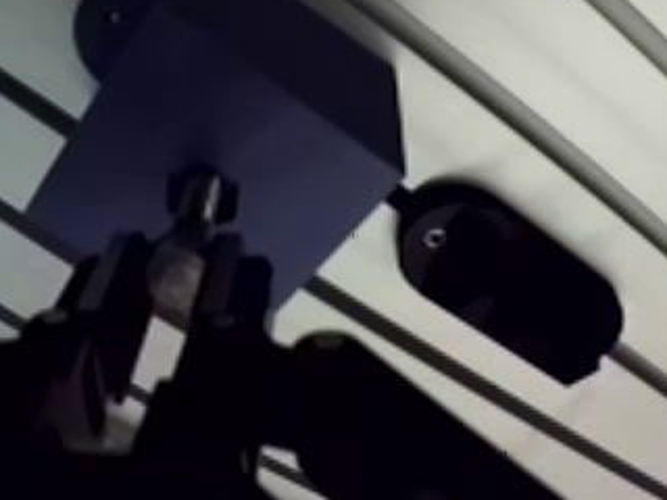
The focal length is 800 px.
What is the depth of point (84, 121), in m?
0.195
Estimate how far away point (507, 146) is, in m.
0.272
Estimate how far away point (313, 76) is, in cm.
20.8
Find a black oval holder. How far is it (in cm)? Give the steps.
Position in the image: (505, 278)
Endpoints: (469, 324), (536, 223)
Apparent size = sqrt((536 - 469)^2 + (324 - 223)^2) = 121 px
Actual size: about 4.6 cm
Depth = focal length * actual size / apparent size = 800 * 4.6 / 121 = 30.4 cm
